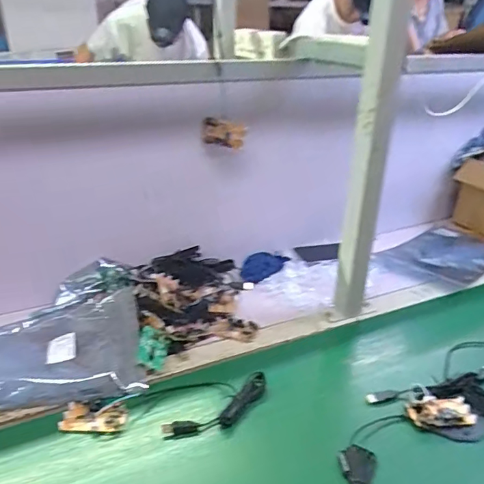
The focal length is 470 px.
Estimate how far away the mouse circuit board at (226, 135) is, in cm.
83.9
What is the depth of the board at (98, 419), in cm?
60.3
